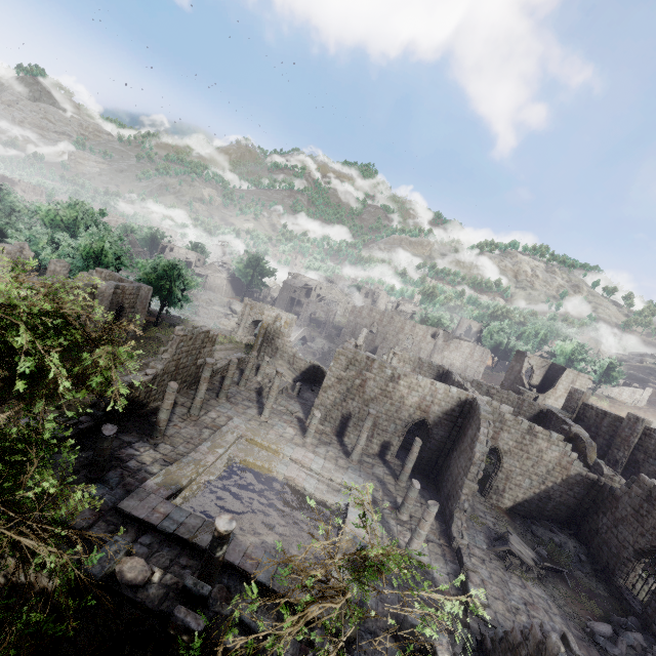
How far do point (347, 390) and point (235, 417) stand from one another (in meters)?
8.47

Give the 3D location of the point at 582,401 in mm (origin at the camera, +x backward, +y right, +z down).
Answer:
(-31828, 24717, 7112)

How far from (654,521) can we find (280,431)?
71.7ft

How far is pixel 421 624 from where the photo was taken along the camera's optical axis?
3557 millimetres

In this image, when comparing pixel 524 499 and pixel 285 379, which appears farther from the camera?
pixel 285 379

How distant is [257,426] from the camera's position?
21688 mm

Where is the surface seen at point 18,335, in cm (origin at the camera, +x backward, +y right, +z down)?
(-684, -645, 16)

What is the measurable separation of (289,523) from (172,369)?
1193 cm

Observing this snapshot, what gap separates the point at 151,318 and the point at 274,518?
37853 mm

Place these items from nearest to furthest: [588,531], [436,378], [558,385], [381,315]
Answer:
1. [588,531]
2. [436,378]
3. [558,385]
4. [381,315]

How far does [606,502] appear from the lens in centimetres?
2111

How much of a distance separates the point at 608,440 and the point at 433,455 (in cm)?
1783

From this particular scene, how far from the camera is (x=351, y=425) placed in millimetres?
25344

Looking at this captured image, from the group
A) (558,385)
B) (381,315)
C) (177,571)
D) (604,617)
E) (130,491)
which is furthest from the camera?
(381,315)

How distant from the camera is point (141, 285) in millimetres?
33000

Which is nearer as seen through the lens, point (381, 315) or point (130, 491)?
point (130, 491)

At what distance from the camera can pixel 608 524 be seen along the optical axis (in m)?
20.3

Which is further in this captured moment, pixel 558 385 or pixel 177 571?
pixel 558 385

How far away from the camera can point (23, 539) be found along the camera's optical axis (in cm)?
346

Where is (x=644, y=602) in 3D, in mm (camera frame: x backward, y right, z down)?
(-18094, 17444, 15125)

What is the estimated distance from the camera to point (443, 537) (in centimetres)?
1830

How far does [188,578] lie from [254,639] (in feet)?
5.47

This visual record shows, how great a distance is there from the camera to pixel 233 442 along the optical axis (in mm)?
19438
